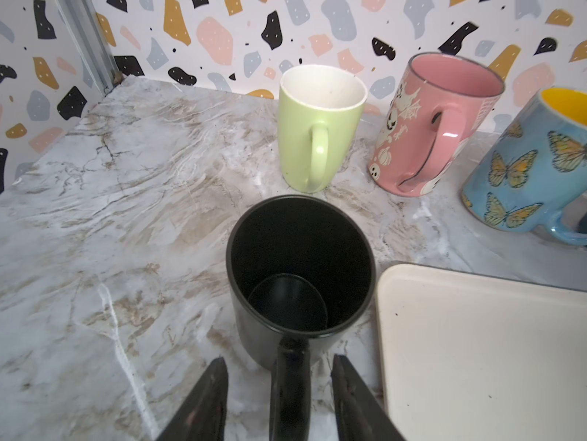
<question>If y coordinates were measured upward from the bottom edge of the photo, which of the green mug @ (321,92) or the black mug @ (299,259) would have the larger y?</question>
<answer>the green mug</answer>
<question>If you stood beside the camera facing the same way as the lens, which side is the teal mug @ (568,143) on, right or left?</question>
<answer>right</answer>
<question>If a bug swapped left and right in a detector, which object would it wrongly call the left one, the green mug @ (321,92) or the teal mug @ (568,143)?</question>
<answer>the teal mug</answer>
